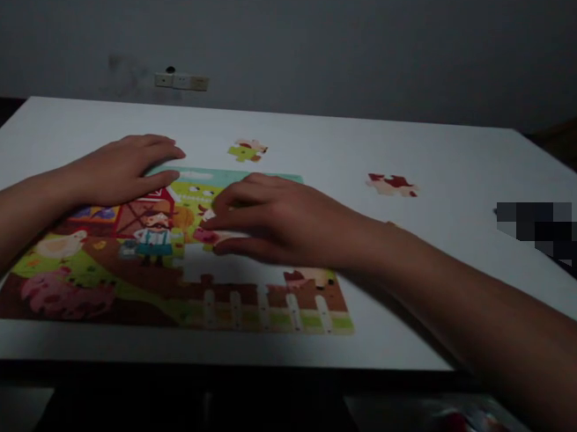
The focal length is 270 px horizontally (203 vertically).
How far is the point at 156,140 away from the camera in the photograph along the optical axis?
29.8cm

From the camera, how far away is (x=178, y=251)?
0.274m

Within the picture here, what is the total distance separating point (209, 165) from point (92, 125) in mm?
190

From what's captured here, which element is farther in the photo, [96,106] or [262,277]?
[96,106]

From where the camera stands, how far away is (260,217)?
0.834ft

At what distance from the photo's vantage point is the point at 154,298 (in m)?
0.242

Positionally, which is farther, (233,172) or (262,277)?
(233,172)

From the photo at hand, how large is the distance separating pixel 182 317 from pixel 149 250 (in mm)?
81

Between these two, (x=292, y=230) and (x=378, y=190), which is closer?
(x=292, y=230)

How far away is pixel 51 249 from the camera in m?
0.222

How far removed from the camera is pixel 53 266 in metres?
0.216

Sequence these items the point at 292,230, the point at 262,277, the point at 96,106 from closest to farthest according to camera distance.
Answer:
the point at 292,230 → the point at 262,277 → the point at 96,106

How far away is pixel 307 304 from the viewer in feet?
0.973

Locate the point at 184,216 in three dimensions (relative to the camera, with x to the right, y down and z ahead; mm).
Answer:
(-113, 4, 296)

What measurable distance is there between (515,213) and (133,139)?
49.6 cm

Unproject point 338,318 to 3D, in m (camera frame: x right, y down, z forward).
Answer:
(0.036, 0.116, 0.301)

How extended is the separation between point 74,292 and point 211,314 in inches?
4.88

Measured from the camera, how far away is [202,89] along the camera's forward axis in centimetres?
111.8

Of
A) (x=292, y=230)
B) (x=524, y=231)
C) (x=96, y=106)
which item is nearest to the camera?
(x=292, y=230)

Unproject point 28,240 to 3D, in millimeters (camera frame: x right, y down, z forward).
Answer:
(-233, 37, 200)

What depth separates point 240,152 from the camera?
385 millimetres

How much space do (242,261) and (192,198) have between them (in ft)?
0.353

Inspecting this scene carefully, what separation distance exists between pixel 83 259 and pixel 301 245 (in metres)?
0.204
